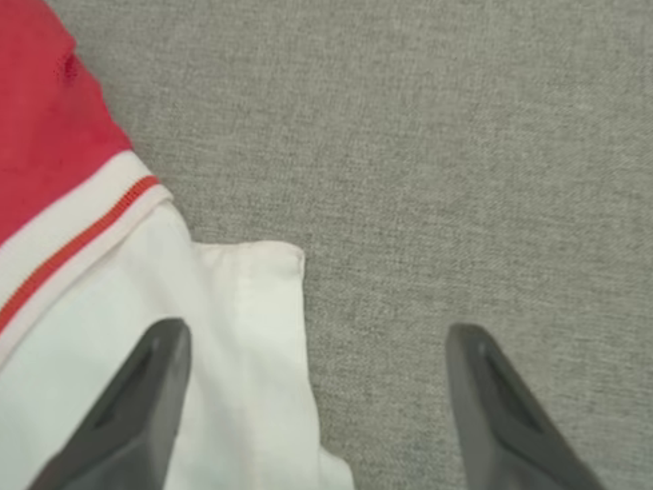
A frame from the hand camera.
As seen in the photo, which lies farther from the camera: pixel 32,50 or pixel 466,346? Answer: pixel 32,50
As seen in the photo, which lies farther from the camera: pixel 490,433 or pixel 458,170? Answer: pixel 458,170
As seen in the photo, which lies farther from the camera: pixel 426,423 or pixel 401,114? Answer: pixel 401,114
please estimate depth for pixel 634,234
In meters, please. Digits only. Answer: 0.180
